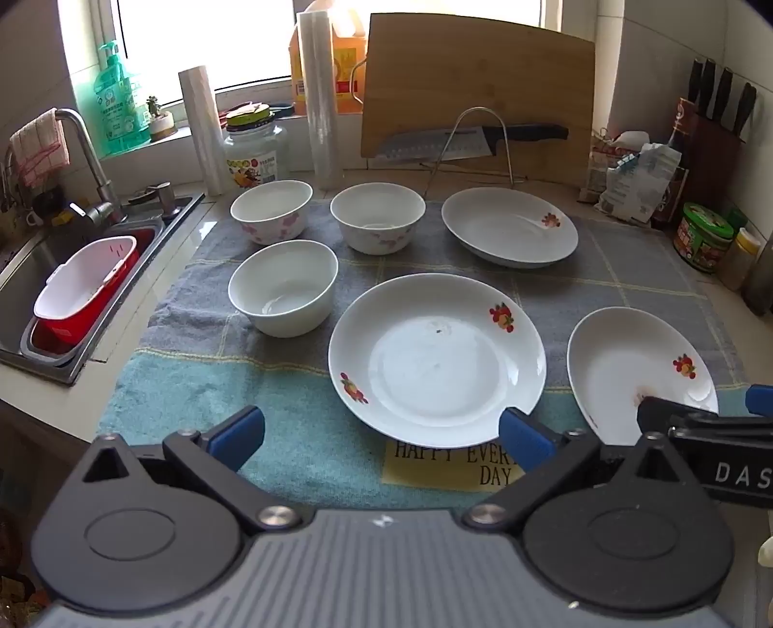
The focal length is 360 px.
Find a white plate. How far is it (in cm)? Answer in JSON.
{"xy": [422, 363], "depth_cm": 31.8}
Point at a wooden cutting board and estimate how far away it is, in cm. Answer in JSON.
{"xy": [433, 66], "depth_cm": 43.3}
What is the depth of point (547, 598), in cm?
3.7
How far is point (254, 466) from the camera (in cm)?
25.7
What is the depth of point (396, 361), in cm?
32.1
